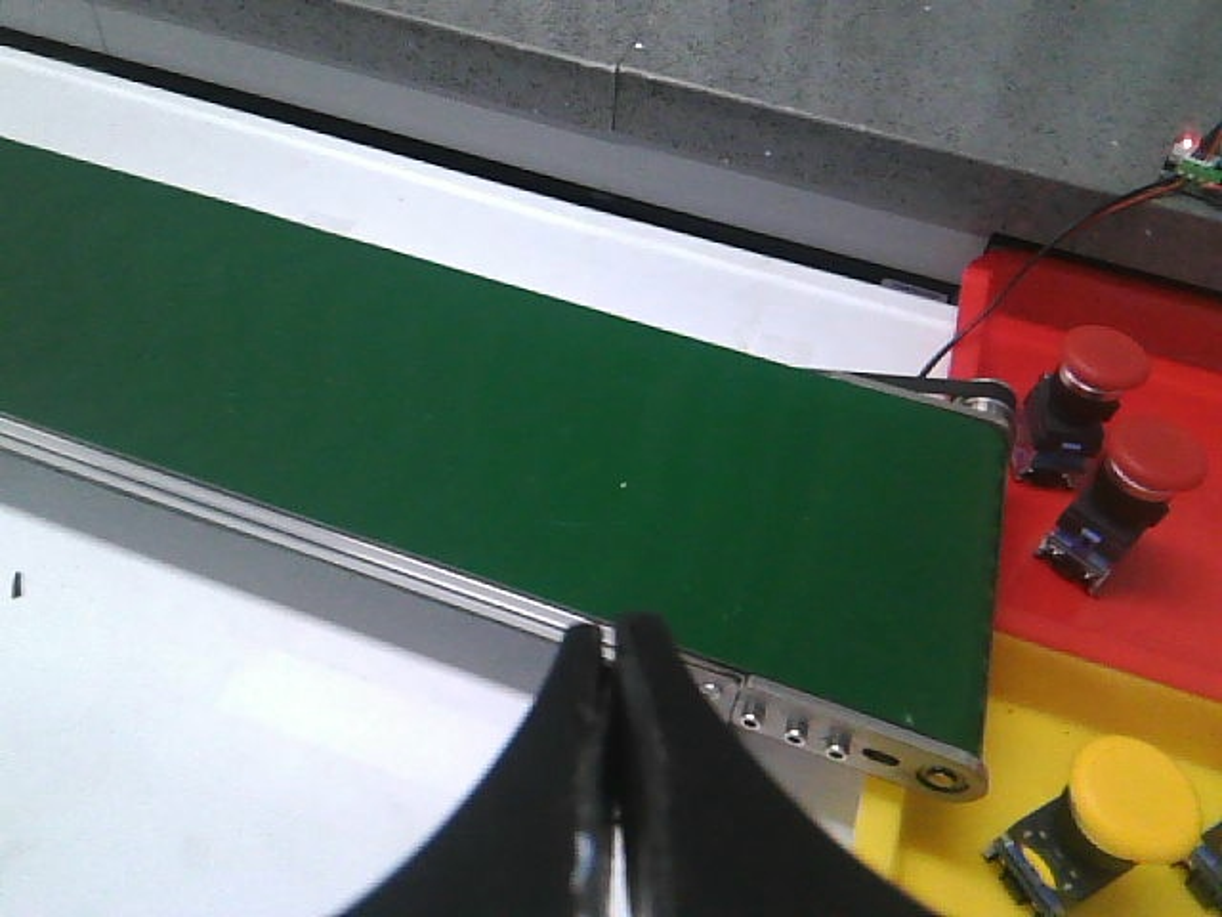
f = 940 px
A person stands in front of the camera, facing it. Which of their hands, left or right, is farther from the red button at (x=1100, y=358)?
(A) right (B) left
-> A
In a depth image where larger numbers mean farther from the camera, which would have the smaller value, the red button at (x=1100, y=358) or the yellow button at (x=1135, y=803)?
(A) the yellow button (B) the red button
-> A
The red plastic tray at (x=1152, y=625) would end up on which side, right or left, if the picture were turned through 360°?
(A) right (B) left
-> A
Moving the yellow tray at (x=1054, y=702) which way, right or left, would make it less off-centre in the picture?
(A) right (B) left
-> B
